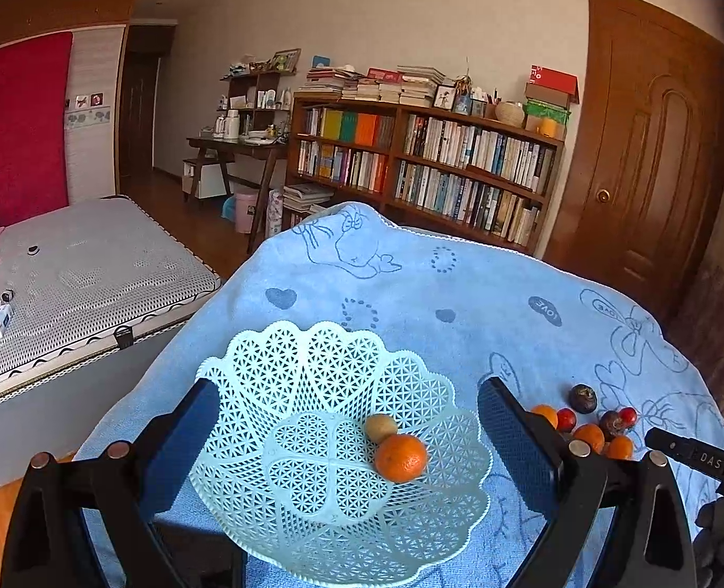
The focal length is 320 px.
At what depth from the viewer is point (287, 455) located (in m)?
0.213

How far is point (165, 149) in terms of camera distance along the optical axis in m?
3.832

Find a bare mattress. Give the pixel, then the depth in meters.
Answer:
(87, 273), 0.916 meters

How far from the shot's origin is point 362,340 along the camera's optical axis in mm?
289

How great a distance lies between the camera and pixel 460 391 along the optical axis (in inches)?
12.53

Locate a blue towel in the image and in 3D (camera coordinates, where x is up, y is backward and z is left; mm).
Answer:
(455, 284), at (16, -512, -152)

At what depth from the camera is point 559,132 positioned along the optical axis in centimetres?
105.6

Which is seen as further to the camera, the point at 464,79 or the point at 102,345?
the point at 464,79

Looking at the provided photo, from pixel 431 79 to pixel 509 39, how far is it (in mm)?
491

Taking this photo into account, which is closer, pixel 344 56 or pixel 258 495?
pixel 258 495

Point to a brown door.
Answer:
[649,158]

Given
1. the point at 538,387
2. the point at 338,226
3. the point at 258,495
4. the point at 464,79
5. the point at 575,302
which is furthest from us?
the point at 464,79

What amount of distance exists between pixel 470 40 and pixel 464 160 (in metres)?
0.690

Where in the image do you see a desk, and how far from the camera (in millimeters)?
[234, 150], 1956 millimeters

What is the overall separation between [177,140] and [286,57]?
2.485 meters

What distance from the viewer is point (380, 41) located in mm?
1507

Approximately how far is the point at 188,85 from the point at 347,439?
451.0cm

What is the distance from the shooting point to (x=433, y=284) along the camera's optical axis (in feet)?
1.649

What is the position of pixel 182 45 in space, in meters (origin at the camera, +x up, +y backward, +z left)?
(3.472, -2.970, 2.441)

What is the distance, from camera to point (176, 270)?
1.069m

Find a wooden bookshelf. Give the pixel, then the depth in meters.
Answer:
(423, 168), 1.538 meters

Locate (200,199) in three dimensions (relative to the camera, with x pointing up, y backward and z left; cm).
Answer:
(93.3, -278.7, 157.6)
